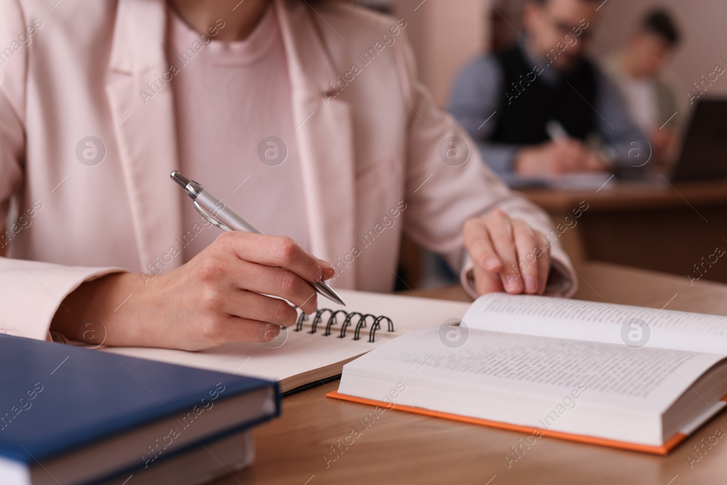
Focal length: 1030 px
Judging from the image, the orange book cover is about 17.4 cm long.
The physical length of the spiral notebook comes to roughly 22.7 cm.
